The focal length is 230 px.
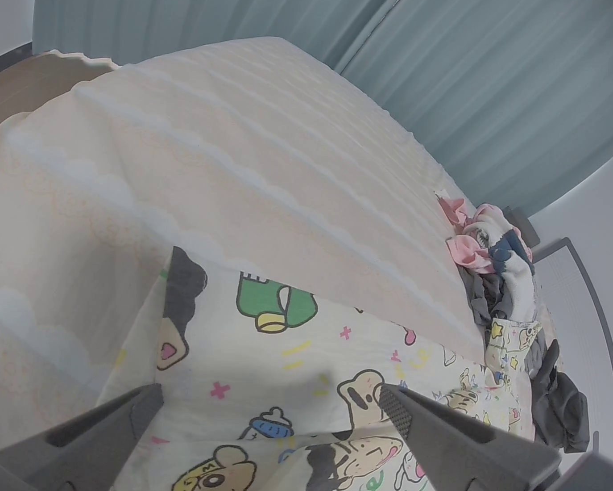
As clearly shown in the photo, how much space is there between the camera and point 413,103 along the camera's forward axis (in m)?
1.00

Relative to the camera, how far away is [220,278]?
10.5cm

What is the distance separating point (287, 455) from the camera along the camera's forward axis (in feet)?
0.24

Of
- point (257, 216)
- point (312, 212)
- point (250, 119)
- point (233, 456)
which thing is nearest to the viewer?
point (233, 456)

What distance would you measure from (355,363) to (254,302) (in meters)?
0.07

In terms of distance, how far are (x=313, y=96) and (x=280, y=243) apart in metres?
0.37

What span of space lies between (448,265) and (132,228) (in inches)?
14.92

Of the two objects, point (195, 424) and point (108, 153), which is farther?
point (108, 153)

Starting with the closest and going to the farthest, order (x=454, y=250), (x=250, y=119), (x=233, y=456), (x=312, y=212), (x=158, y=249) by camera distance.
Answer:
(x=233, y=456)
(x=158, y=249)
(x=312, y=212)
(x=250, y=119)
(x=454, y=250)

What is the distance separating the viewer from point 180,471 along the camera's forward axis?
52 mm

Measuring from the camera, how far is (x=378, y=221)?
24.7 centimetres

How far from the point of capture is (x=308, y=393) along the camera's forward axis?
9.9 cm

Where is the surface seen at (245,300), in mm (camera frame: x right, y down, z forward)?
(-29, 26, 107)

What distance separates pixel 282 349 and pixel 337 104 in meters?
0.50

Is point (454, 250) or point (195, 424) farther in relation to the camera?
point (454, 250)

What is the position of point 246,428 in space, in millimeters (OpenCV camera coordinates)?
(-23, 75, 74)

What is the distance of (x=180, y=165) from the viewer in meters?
0.14

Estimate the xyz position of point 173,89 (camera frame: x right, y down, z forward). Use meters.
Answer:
(-0.123, -0.158, 0.183)

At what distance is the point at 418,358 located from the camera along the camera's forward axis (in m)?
0.16

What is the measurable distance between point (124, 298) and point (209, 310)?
38mm

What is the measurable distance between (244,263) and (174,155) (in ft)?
0.30

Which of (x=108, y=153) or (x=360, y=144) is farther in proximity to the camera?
(x=360, y=144)

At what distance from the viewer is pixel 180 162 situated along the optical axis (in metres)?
0.14
